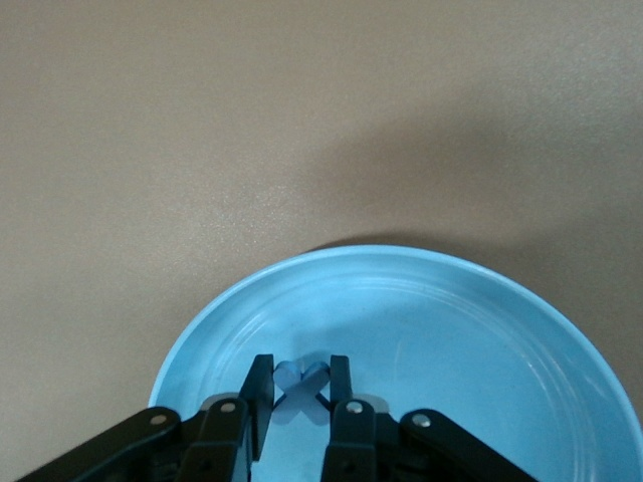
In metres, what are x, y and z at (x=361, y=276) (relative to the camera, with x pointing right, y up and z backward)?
(0.015, -0.013, -0.160)

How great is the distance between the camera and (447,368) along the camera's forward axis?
0.549 feet

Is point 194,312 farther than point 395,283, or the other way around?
point 194,312

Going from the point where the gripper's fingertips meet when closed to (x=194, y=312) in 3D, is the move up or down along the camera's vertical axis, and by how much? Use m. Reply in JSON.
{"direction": "up", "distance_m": 0.030}

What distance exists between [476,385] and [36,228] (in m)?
0.222

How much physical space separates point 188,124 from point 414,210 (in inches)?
4.22

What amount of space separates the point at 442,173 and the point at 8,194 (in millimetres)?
209

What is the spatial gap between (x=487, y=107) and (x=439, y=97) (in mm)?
19

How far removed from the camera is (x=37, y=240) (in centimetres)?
19.4

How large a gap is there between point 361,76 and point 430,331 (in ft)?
0.364

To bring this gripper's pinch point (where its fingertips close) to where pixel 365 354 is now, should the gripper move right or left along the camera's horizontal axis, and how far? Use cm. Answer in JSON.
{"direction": "right", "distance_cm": 2.8}

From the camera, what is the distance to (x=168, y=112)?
0.175 meters

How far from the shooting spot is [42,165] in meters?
0.188

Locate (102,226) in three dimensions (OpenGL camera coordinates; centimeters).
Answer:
(-10.7, 0.9, -18.7)

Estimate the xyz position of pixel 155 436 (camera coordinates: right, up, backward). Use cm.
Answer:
(-4.5, -5.1, -10.3)

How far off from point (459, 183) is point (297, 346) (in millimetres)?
99

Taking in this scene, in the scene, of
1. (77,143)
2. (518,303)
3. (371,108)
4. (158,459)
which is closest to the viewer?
(158,459)

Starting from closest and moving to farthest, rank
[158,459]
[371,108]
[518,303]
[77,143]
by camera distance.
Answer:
1. [158,459]
2. [518,303]
3. [371,108]
4. [77,143]

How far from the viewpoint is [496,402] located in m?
0.166

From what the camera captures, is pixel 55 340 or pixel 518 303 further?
pixel 55 340

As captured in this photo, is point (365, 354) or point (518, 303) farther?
point (365, 354)

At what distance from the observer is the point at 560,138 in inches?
6.02

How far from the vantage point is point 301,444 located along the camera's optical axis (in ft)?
0.597

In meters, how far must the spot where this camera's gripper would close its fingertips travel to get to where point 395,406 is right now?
0.044

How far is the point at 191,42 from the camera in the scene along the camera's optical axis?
16.9 cm

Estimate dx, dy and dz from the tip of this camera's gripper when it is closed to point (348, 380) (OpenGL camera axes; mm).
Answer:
(19, 14, 26)

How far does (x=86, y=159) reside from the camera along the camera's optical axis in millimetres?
184
